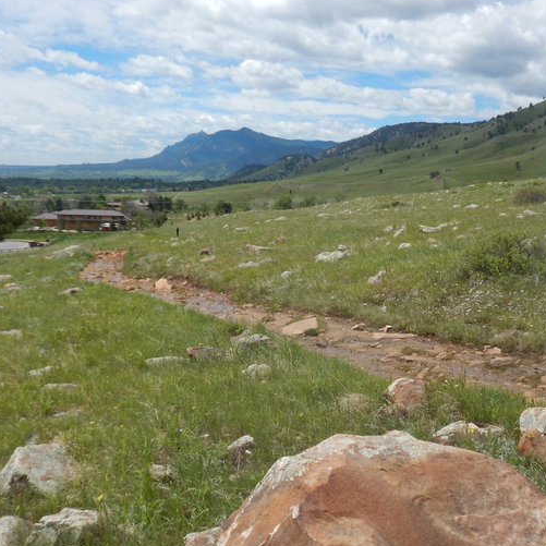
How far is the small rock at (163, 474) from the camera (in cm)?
521.5
